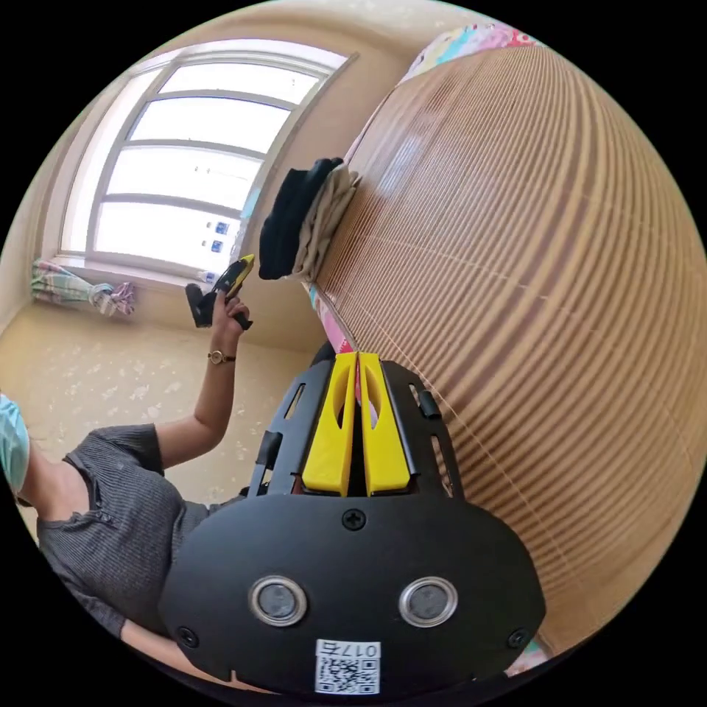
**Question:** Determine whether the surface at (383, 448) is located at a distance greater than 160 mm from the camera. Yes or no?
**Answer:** no

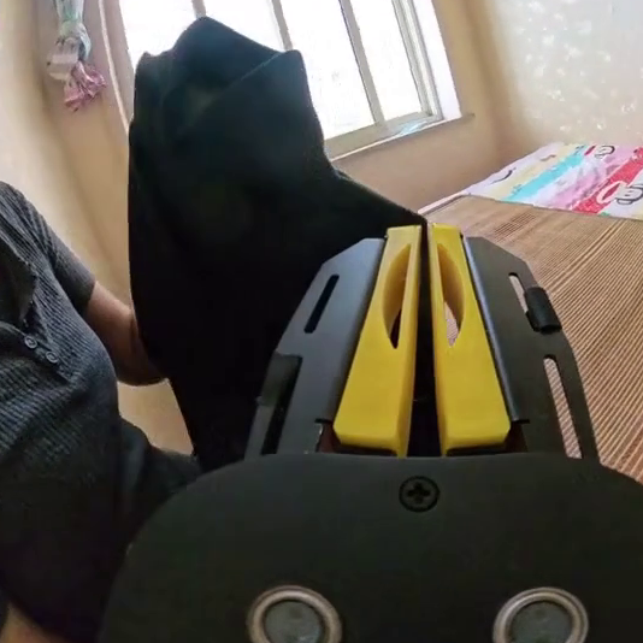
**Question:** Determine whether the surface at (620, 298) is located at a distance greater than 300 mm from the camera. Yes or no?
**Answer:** yes

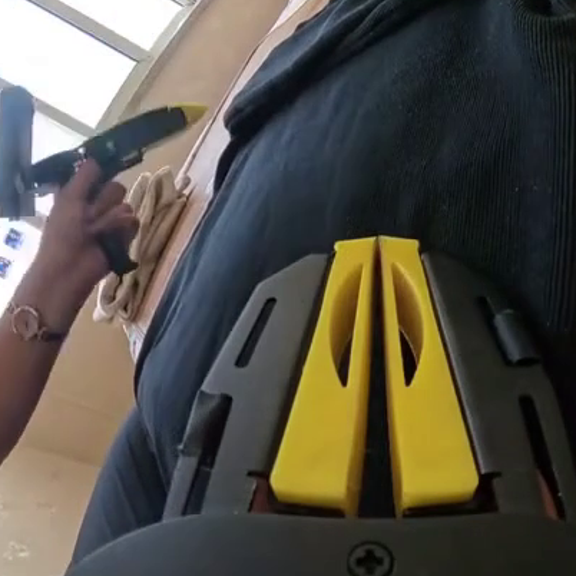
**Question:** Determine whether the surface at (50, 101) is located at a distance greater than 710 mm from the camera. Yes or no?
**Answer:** yes

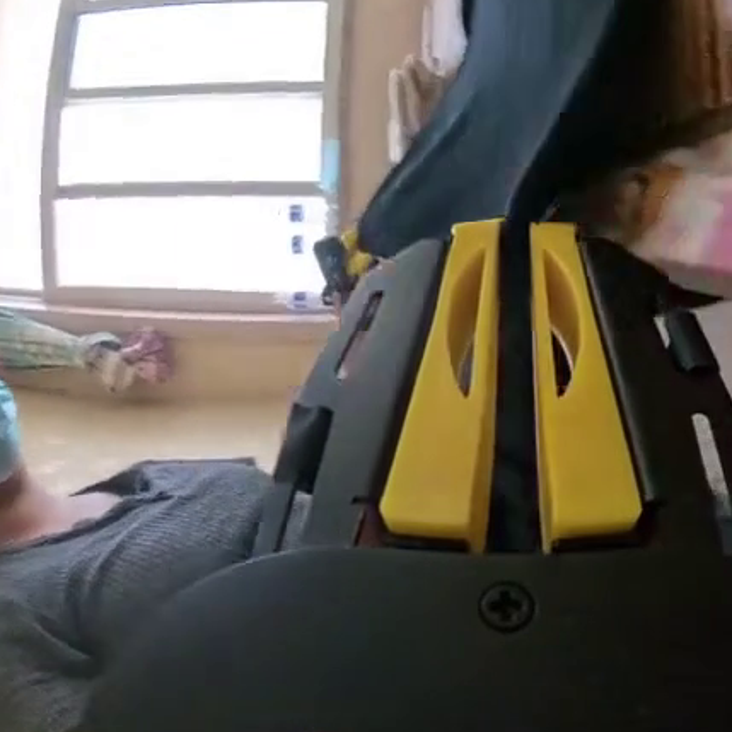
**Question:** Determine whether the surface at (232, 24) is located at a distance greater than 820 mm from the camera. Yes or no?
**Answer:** yes

